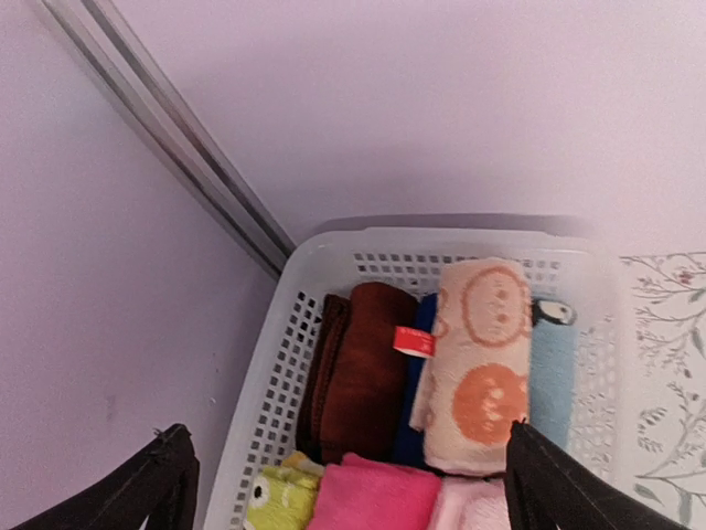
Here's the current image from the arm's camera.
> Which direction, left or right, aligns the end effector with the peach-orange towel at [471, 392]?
right
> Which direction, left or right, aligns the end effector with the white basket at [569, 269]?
right
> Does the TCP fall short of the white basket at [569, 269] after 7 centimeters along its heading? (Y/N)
Y
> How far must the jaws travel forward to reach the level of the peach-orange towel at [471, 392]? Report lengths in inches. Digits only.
3.6
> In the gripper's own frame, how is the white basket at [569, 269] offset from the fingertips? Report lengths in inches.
6.3 right, 1.0 down and 6.1 forward
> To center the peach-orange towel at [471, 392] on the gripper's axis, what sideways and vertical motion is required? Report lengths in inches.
2.9 right and 2.9 down
